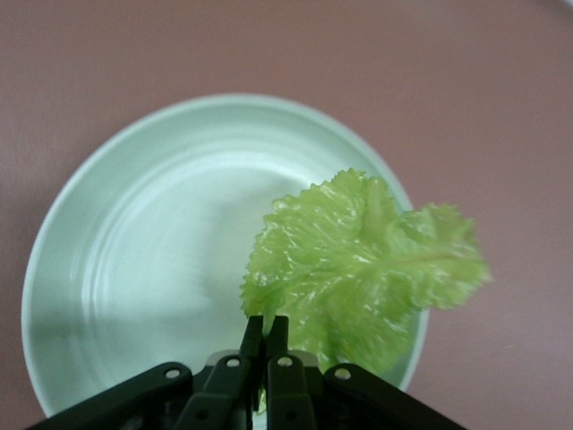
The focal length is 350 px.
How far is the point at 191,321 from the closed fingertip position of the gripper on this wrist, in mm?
40

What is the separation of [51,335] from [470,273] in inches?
6.99

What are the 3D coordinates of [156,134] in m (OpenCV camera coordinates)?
(-0.061, -0.039, 0.159)

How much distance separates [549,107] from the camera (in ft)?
0.921

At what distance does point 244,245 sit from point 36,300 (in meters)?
0.091

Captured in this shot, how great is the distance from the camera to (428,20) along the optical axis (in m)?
0.247

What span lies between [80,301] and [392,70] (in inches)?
8.91

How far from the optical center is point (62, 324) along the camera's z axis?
0.145m

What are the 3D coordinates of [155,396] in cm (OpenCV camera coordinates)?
(-3.9, 5.2, 10.1)

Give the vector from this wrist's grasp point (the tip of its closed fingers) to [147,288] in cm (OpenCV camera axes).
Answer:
(-5.8, -2.9, 0.1)

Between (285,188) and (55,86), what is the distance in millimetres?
124

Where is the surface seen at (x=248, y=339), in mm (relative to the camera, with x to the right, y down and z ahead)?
(-16, 48, 138)

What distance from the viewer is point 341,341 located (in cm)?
15.9

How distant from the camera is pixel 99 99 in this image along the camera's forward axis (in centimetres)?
17.3

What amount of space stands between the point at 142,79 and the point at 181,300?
0.116 metres

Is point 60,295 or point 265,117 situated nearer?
point 60,295

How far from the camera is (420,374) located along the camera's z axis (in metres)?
0.221

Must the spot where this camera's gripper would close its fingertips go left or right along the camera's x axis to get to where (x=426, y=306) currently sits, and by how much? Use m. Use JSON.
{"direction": "right", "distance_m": 0.070}

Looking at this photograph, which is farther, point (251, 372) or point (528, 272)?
point (528, 272)

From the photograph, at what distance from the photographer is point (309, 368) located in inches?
4.89

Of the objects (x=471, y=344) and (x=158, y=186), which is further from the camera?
(x=471, y=344)

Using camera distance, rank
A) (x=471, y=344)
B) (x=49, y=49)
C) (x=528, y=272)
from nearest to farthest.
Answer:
(x=49, y=49) < (x=471, y=344) < (x=528, y=272)

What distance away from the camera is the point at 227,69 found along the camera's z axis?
0.643 ft

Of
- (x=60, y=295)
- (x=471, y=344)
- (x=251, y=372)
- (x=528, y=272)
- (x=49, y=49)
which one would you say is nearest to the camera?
(x=251, y=372)

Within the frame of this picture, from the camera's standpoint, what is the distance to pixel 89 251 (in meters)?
0.154

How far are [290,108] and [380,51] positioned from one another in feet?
0.318

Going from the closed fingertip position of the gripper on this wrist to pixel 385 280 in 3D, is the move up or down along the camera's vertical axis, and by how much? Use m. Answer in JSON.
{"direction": "up", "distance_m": 0.034}
